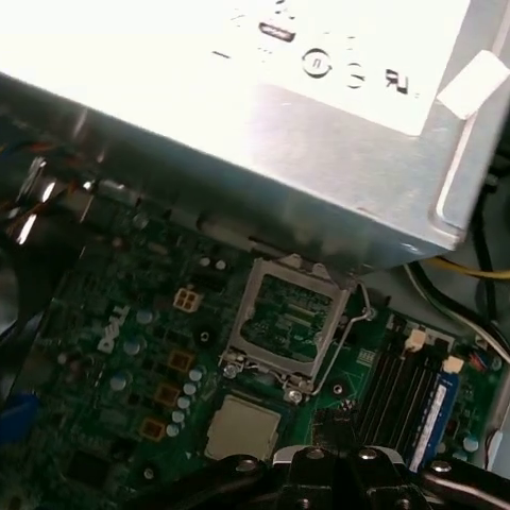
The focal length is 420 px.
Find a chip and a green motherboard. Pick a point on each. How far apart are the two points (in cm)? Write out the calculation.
Chip: pixel (89, 470), depth ≈ 21.3 cm
Green motherboard: pixel (143, 406), depth ≈ 21.8 cm
Offset in the image plane ≈ 4.1 cm
Depth offset = 21.8 - 21.3 = 0.5 cm
Straight-line distance = √(offset in the image plane² + depth offset²) = √(4.1² + 0.5²) = 4.1 cm
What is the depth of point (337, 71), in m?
0.09
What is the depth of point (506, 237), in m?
0.24
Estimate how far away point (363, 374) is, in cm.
22.4
